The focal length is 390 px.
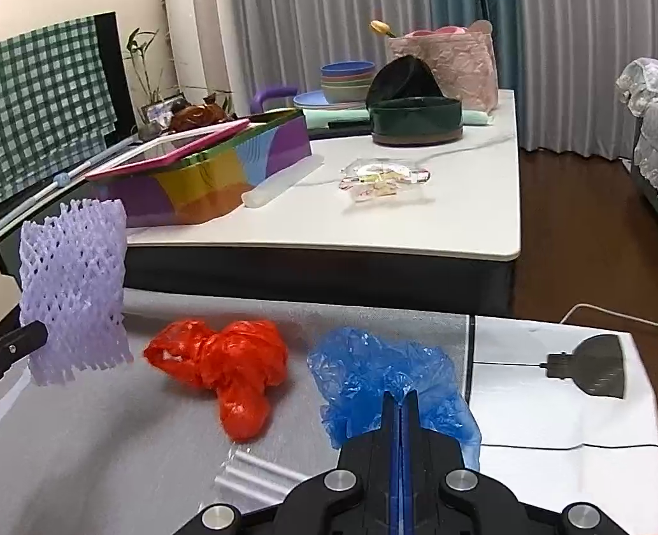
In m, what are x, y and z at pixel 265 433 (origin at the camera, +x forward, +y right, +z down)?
(0.283, -0.053, 0.126)

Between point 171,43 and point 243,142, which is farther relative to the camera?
point 171,43

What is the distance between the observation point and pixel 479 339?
0.895ft

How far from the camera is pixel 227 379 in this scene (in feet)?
0.93

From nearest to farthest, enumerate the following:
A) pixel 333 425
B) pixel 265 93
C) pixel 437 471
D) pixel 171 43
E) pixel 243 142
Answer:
pixel 437 471 → pixel 333 425 → pixel 243 142 → pixel 265 93 → pixel 171 43

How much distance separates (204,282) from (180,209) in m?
0.09

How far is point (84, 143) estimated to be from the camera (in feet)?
4.54

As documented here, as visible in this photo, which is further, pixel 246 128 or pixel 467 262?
pixel 246 128

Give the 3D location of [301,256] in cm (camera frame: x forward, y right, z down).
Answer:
(32.9, -2.3, -0.9)

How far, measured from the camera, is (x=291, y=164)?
52.8 centimetres

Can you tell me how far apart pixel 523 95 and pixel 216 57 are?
1591 millimetres

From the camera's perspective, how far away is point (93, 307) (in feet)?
0.81

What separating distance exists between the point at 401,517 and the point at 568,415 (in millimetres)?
217

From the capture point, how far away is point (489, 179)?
1.276 feet

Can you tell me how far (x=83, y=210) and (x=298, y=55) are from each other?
2175mm

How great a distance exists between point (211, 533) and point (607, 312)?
925mm

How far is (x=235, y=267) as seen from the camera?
14.44 inches

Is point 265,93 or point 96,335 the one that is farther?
point 265,93

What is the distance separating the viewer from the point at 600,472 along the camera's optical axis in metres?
0.17

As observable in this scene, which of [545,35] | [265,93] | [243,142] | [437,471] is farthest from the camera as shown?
[545,35]

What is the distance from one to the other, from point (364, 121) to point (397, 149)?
18.3 cm

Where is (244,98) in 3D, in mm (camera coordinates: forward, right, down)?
(2062, -507, -963)

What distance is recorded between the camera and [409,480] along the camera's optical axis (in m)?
0.08
